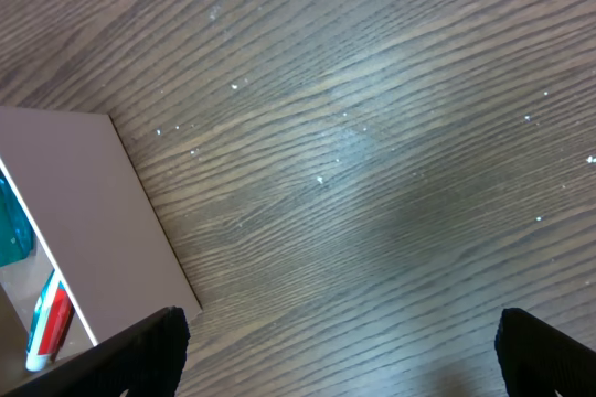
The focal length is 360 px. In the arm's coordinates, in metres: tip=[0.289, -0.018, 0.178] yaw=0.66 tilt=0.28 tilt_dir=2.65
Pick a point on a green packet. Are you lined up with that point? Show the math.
Green packet: pixel (10, 231)
Where the gripper would land: (366, 201)
Error right in the image ~ -0.305 m
Error up in the image ~ -0.031 m
Image right, in the arm's axes = (cos(yaw), sin(yaw)) = (cos(0.66), sin(0.66)) = (0.790, 0.613)
Image up, in the arm's axes = (-sin(yaw), cos(yaw)) = (-0.613, 0.790)
Move = error right * image right + error up * image up = -0.305 * (0.790, 0.613) + (-0.031) * (-0.613, 0.790) = (-0.222, -0.211) m
New position = tip + move = (0.289, -0.018) + (-0.222, -0.211) = (0.067, -0.229) m
Length of the move = sqrt((-0.222)**2 + (-0.211)**2) = 0.306 m
Lined up (within 0.02 m)? 0.306 >= 0.02, so no
